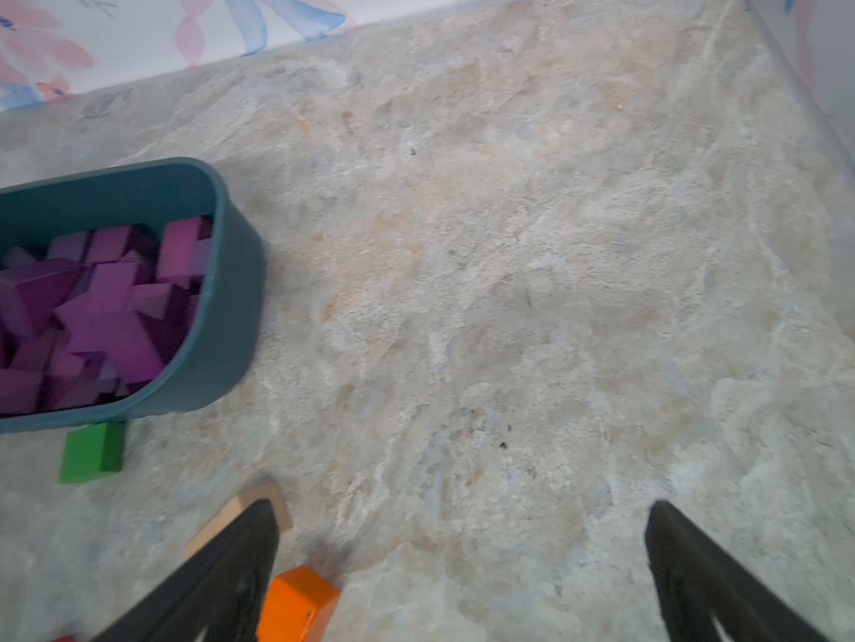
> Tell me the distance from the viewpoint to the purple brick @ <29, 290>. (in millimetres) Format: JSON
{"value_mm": 272}
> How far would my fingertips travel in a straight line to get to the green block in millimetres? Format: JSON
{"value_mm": 305}
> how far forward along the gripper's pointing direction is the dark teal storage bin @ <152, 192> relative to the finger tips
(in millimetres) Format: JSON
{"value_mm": 217}
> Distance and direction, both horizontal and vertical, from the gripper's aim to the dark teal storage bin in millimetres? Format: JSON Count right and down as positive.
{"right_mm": -234, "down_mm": -33}
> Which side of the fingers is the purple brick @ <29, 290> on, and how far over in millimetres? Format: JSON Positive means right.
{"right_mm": -319}
